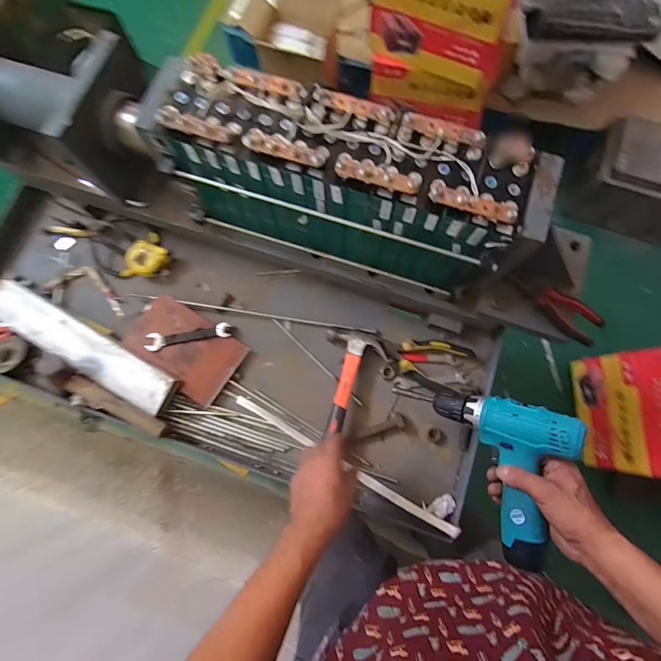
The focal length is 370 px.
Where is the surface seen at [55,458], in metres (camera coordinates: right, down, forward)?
(-0.933, 0.435, 1.245)

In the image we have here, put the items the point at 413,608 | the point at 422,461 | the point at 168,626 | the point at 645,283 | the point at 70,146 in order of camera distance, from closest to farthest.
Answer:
the point at 413,608 < the point at 70,146 < the point at 422,461 < the point at 168,626 < the point at 645,283

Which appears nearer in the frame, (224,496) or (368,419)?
(368,419)

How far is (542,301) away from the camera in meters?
0.611

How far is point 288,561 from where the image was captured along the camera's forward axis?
1.316 feet

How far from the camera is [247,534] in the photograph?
1.156 metres

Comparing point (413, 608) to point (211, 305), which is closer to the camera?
point (413, 608)

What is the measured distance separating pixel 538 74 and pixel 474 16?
654mm

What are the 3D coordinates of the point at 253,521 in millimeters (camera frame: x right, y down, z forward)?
(-248, 619, 1189)

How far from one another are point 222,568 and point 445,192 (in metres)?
1.151

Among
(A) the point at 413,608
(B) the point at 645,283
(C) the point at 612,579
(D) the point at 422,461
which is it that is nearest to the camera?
(A) the point at 413,608

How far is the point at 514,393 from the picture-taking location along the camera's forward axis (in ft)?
4.571

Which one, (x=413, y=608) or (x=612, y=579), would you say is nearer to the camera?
(x=413, y=608)

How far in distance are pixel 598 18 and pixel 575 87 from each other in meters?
0.226

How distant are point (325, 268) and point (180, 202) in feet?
1.031

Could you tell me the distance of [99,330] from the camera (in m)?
0.707

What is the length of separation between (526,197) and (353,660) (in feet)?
1.681

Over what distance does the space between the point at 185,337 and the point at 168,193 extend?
0.279 metres

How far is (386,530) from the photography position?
1266 mm

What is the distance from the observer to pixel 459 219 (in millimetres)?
458

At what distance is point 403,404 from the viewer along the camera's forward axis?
697 mm

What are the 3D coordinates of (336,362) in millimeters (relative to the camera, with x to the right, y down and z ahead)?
(12, 63, 715)

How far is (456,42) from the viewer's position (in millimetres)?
962
